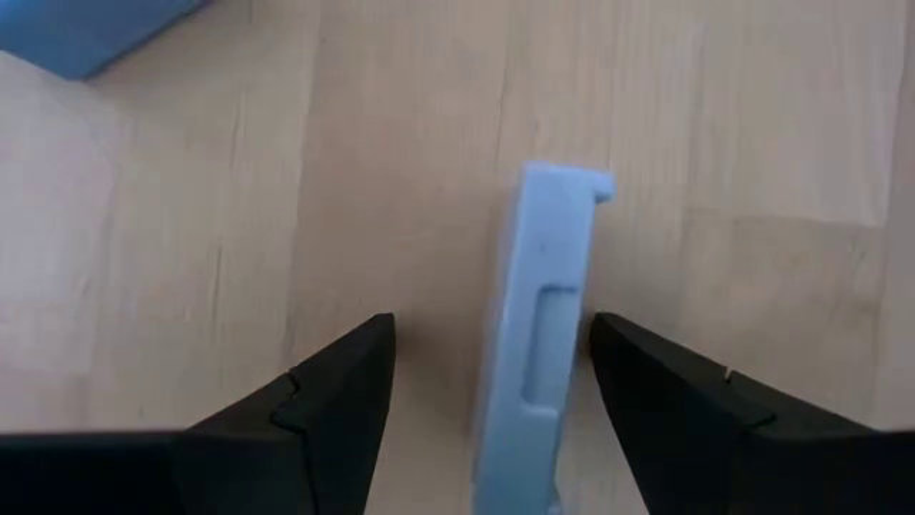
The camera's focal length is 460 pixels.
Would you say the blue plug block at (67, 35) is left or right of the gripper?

Looks like left.

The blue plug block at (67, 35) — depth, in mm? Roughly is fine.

It's about 98 millimeters away.

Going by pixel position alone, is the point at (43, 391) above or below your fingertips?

The point at (43, 391) appears below the fingertips in the picture.

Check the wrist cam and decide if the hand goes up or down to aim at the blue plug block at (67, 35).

Direction: up.

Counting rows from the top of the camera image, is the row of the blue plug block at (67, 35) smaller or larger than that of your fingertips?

The row number is smaller for the blue plug block at (67, 35).

